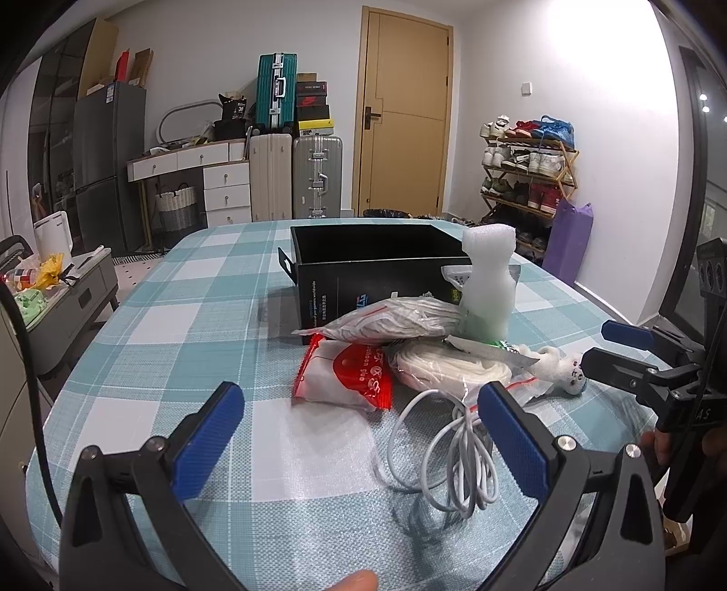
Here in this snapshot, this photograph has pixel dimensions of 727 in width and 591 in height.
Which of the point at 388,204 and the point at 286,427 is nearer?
the point at 286,427

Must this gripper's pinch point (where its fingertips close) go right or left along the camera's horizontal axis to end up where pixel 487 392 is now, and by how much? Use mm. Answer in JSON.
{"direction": "right", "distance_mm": 49}

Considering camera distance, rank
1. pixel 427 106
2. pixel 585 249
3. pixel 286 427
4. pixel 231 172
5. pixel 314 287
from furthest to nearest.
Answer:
1. pixel 427 106
2. pixel 231 172
3. pixel 585 249
4. pixel 314 287
5. pixel 286 427

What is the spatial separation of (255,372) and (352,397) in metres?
0.084

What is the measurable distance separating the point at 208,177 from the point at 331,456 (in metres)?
2.027

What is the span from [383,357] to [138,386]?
0.198 m

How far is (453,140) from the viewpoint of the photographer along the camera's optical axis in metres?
2.308

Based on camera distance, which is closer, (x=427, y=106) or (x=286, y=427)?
(x=286, y=427)

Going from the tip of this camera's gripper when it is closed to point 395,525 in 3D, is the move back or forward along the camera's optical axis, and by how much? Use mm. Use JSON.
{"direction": "back", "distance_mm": 23}

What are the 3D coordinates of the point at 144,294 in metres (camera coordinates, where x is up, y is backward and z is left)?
(0.010, -0.288, 0.289)

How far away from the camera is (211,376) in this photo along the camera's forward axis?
0.191 m

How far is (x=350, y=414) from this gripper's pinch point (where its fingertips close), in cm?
5.9

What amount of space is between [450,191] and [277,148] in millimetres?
1745

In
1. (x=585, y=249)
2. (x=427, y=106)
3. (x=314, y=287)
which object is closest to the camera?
(x=314, y=287)

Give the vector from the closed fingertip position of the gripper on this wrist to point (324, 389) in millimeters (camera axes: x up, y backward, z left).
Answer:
(-20, -40, 24)

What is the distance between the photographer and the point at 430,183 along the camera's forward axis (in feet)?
8.270

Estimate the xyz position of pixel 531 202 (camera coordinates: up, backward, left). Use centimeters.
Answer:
(58.2, -134.1, -99.2)

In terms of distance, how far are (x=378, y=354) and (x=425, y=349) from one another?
0.032m

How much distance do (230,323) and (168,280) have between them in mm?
169

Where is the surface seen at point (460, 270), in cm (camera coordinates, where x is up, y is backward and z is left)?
(2.7, -22.9, -8.5)

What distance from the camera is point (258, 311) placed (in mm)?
277

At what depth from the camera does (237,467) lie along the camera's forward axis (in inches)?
5.08

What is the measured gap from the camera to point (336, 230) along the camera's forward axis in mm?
309

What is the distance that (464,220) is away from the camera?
7.470ft

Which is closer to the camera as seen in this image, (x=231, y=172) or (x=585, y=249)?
(x=585, y=249)

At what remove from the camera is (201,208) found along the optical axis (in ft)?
5.861

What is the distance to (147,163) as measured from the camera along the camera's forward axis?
4.449ft
